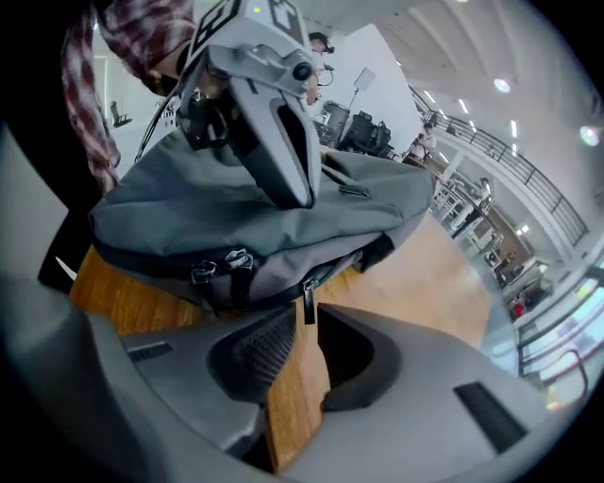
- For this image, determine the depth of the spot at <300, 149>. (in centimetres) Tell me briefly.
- Seen from the camera, the spot at <300, 149> lies at a depth of 11.3 cm.
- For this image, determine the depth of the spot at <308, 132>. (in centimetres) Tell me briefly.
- Seen from the camera, the spot at <308, 132> lies at a depth of 11.4 cm.
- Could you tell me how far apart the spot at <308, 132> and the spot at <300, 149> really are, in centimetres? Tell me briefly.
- The Euclidean distance from the spot at <308, 132> to the spot at <300, 149> measures 2.1 cm.
